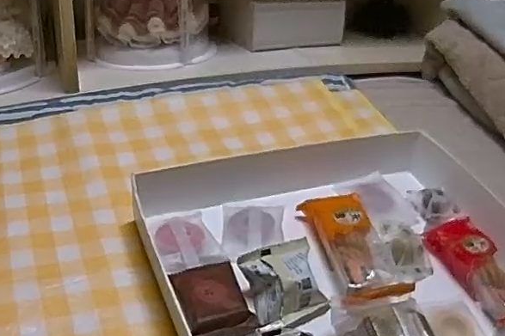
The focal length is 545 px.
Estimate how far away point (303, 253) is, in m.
0.410
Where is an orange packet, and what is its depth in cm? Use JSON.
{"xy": [343, 240], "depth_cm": 42.7}
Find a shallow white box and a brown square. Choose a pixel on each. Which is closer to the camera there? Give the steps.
Shallow white box: at (268, 162), depth ≈ 49.1 cm
Brown square: at (214, 300), depth ≈ 39.5 cm
Comparison: 39.5 < 49.1
Closer: brown square
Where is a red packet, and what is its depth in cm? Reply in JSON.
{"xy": [485, 274], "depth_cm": 39.7}
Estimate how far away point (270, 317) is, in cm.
38.9
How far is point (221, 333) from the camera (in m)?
0.376
